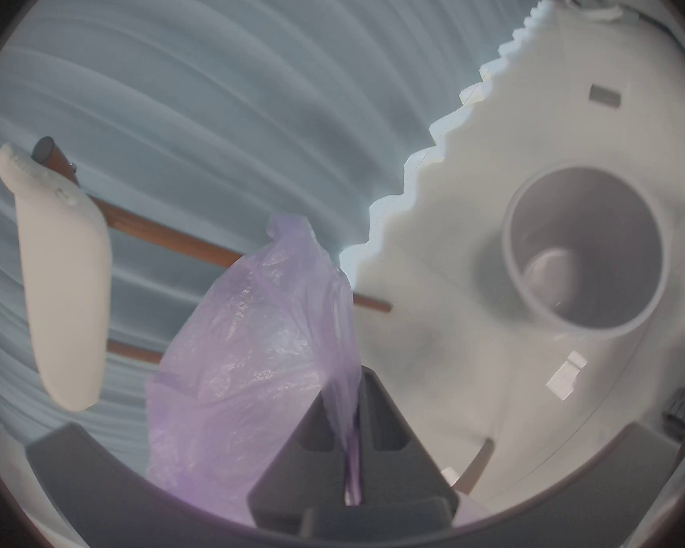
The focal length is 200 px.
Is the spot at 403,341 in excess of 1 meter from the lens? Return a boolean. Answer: False
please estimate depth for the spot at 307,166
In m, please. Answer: 0.512
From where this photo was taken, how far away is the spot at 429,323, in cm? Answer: 48.7
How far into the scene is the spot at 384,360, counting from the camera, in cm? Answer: 53.7
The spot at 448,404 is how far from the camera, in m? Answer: 0.383
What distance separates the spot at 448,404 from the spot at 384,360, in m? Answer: 0.205
